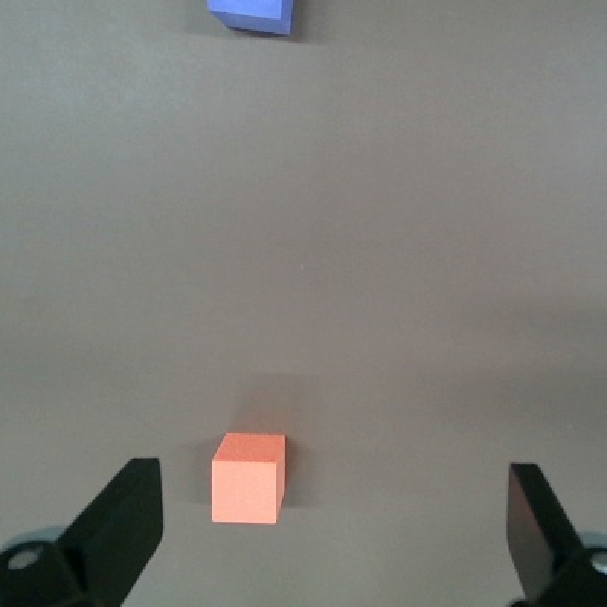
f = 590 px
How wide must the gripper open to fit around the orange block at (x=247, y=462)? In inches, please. 2.6
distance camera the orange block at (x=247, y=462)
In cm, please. 54.9
